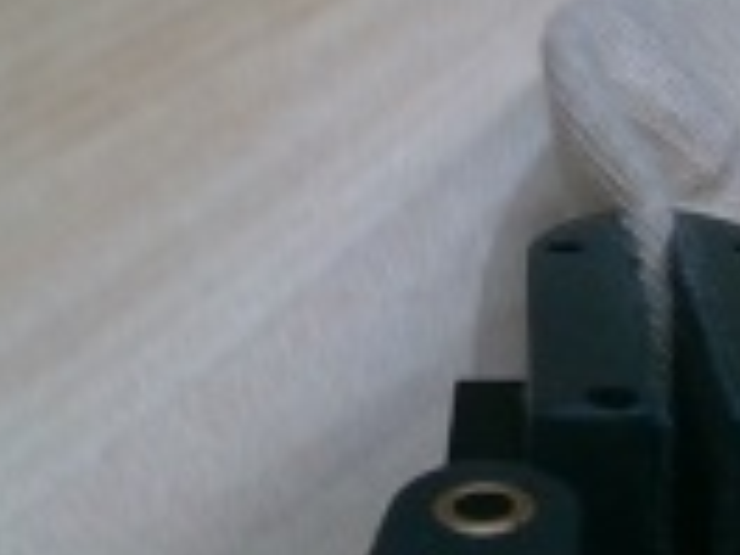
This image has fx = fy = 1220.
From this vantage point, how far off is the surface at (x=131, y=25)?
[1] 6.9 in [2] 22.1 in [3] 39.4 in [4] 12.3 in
[1] 6.9 in
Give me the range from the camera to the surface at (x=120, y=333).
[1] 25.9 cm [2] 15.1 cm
[2] 15.1 cm
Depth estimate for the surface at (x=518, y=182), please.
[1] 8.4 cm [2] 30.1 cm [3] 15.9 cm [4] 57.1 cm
[3] 15.9 cm
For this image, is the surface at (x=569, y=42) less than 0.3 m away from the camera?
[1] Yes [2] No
[1] Yes
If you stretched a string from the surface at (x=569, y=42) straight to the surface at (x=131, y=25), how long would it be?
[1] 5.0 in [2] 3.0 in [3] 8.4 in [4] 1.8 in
[2] 3.0 in
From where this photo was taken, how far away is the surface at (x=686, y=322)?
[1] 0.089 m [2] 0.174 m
[1] 0.089 m
